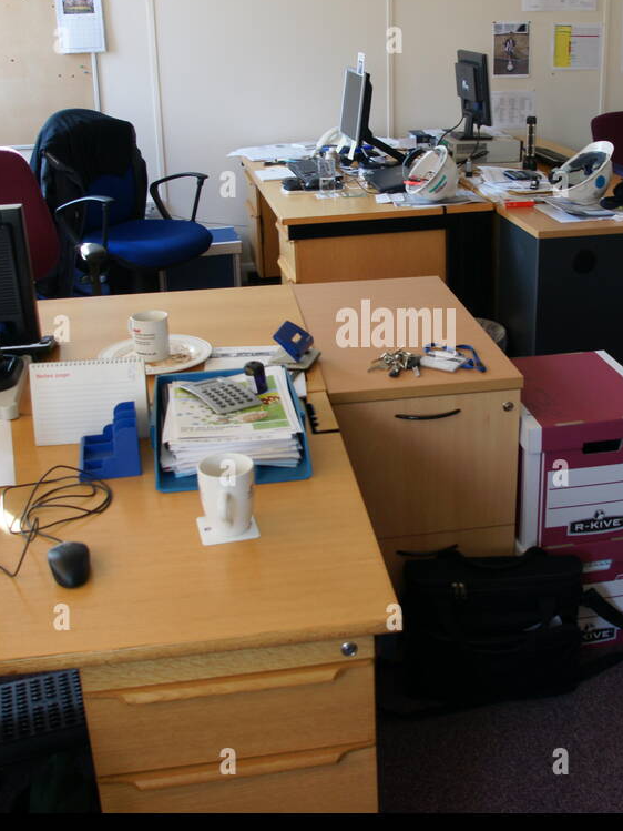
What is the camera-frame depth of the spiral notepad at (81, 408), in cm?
195.2
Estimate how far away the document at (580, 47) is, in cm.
546.9
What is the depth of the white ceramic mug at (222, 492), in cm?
165.8
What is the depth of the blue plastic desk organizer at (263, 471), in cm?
185.5
